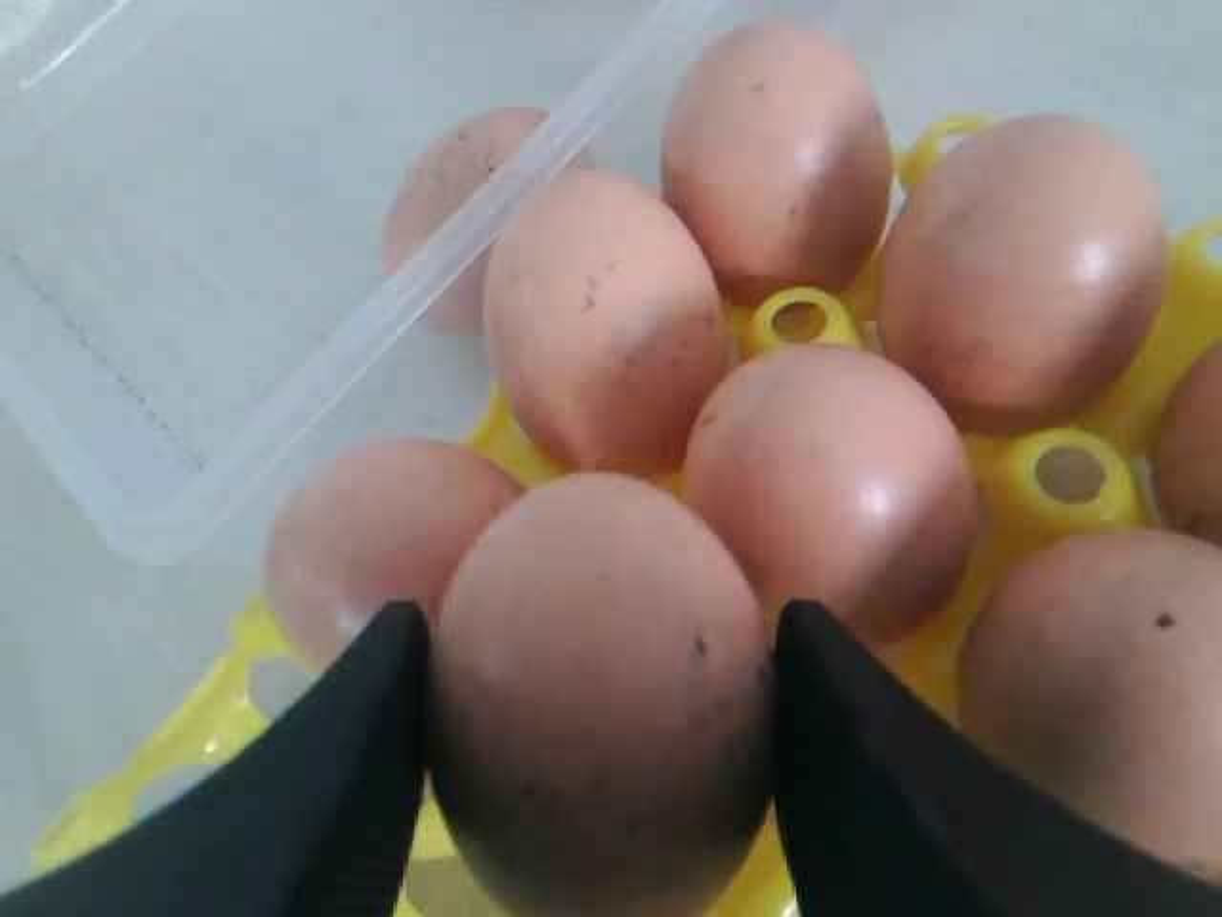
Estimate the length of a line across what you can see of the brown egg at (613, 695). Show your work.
Real span ≈ 3.8 cm
Edges: (430, 695), (772, 695)
Span in pixels = 772 − 430 = 342 px
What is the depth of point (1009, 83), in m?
0.23
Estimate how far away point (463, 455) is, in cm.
15.6
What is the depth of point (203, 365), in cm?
25.8
